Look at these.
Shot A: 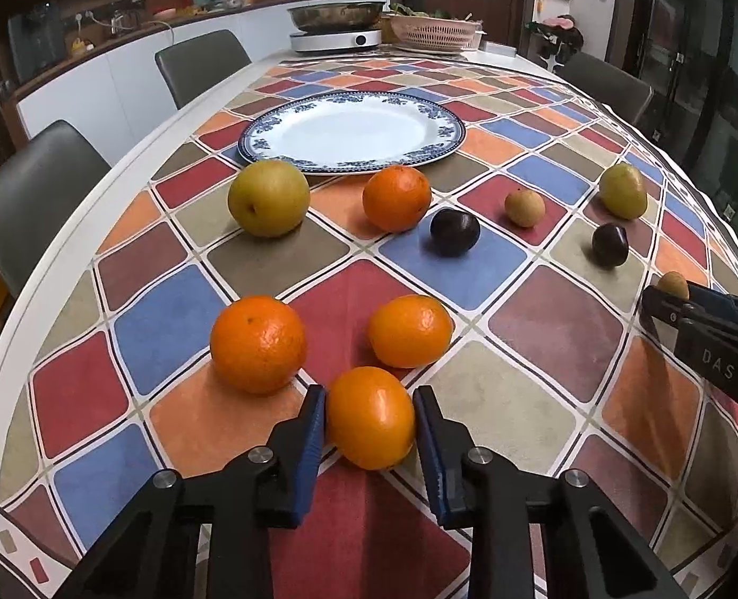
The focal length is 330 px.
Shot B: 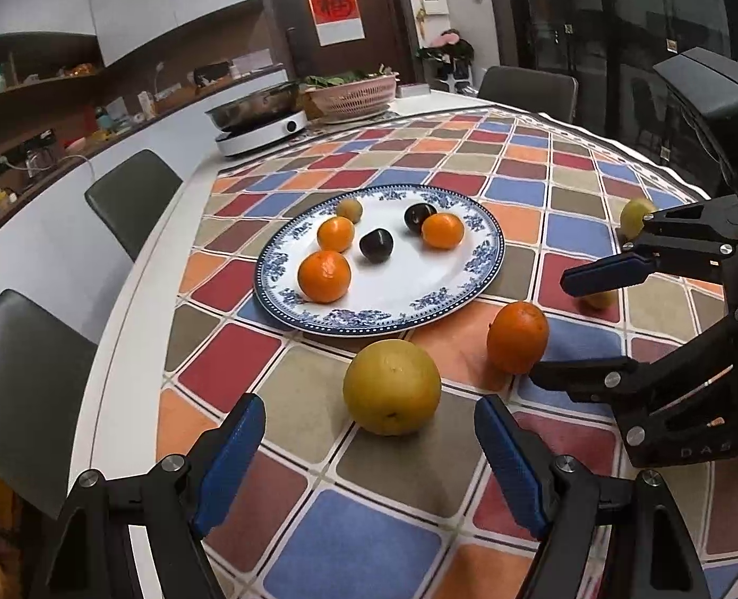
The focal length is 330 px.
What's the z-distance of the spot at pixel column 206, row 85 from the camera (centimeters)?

149.2 centimetres

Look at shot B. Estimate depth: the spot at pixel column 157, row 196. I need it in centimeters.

75.2 centimetres

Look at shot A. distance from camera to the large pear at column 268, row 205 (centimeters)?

16.7 centimetres

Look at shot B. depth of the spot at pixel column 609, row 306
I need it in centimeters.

19.4 centimetres

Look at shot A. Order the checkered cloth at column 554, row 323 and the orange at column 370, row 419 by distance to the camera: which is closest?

the orange

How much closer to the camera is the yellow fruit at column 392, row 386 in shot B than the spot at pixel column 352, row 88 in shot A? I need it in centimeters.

27.3 centimetres

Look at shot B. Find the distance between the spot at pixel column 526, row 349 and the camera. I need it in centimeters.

15.3 centimetres

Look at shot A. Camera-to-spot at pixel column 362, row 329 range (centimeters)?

15.4 centimetres

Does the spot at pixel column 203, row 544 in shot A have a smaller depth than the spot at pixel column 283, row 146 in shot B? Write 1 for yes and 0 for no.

1

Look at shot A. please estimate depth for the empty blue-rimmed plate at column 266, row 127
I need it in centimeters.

29.6 centimetres

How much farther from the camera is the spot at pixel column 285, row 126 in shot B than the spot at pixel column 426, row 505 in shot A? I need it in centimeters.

57.7 centimetres

